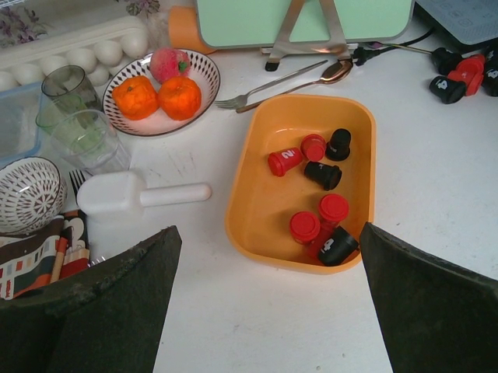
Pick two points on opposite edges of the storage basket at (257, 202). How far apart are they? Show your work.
Physical size ≈ 16.4 cm
Edge pixels: (238, 165), (374, 196)
Size in pixels = √((374 - 238)² + (196 - 165)²) = 139 px
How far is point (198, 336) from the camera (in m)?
0.35
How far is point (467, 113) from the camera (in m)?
0.46
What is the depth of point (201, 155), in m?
0.48
